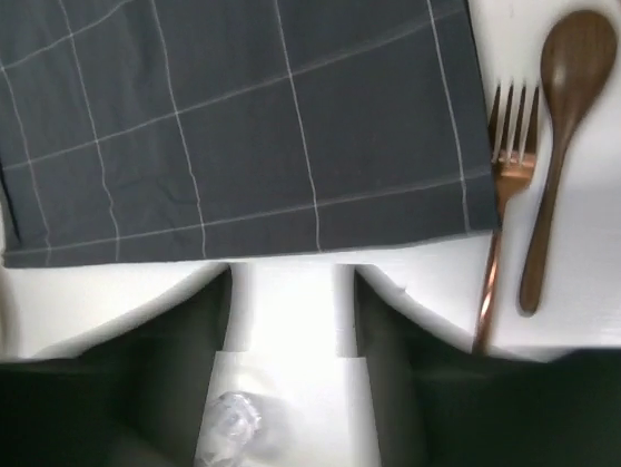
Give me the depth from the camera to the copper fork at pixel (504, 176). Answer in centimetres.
roughly 23.7 centimetres
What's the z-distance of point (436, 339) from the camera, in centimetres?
roughly 8.6 centimetres
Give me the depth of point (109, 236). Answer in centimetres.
roughly 38.5 centimetres
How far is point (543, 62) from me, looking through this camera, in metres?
roughly 0.219 metres
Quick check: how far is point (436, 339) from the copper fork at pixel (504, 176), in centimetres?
roughly 17.9 centimetres
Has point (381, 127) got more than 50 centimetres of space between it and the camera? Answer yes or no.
no
